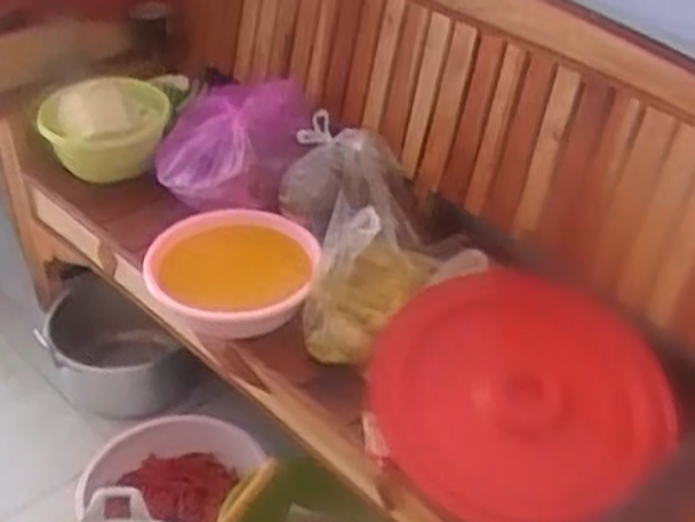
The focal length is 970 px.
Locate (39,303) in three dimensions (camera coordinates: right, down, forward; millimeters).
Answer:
(-582, 80, 1851)

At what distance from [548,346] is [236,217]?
0.484 meters

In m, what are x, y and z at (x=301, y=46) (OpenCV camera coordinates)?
(-0.077, -0.362, 1.639)

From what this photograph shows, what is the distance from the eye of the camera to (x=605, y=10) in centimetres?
134.6

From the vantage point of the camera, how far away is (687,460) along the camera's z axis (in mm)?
1124

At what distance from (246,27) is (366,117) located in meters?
0.305

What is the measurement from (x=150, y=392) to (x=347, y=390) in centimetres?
54.4

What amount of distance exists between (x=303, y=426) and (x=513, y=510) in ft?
1.097

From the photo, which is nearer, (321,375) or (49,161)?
(321,375)

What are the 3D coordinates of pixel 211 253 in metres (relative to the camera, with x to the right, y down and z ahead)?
(-0.188, -0.011, 1.350)

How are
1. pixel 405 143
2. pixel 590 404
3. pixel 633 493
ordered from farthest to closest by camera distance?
pixel 405 143
pixel 590 404
pixel 633 493

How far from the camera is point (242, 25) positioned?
172.0 centimetres

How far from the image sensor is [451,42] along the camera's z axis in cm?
133.4

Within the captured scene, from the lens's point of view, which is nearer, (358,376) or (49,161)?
(358,376)

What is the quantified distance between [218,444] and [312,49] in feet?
2.210

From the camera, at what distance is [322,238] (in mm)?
1394

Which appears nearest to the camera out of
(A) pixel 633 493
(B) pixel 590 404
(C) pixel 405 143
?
(A) pixel 633 493

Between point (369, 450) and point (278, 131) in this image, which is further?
point (278, 131)

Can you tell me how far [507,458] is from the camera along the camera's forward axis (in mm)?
1197

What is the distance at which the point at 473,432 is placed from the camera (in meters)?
1.213

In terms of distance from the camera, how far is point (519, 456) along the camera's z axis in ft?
3.934

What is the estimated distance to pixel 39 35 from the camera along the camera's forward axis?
5.298 ft

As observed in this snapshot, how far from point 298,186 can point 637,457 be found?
23.66 inches
